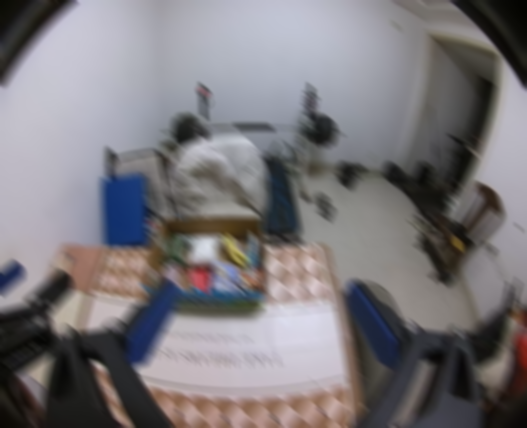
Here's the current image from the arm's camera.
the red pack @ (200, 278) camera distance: 55.7 cm
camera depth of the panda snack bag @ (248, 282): 53.2 cm
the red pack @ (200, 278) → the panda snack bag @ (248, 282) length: 14.6 cm
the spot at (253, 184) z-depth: 116.9 cm
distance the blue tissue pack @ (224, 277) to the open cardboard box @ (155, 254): 22.7 cm
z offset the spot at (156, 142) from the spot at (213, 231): 99.2 cm
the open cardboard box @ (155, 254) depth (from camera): 55.6 cm
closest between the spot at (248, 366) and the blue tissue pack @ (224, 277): the spot at (248, 366)
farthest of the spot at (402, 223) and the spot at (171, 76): the spot at (402, 223)
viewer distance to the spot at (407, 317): 114.3 cm
